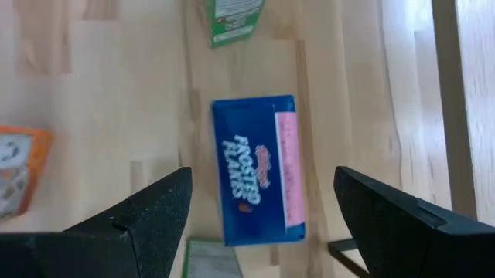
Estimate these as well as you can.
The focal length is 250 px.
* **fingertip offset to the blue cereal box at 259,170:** left by 0.4 cm, up by 0.1 cm, forward by 0.7 cm
